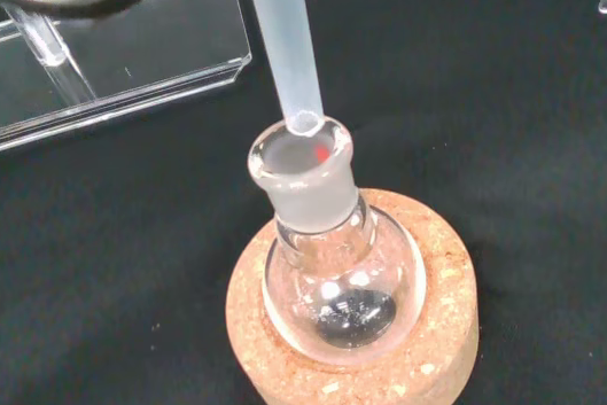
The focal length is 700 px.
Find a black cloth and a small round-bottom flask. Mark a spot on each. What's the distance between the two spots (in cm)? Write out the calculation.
Black cloth: at (526, 113), depth ≈ 28.8 cm
Small round-bottom flask: at (344, 272), depth ≈ 19.3 cm
Gap in the image plane ≈ 9.2 cm
Depth gap = 28.8 − 19.3 = 9.5 cm
Total distance = √(gap in the image plane² + depth gap²) = √(9.2² + 9.5²) = 13.2 cm
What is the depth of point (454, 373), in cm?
20.3
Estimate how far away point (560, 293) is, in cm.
23.4
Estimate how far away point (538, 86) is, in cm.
29.6
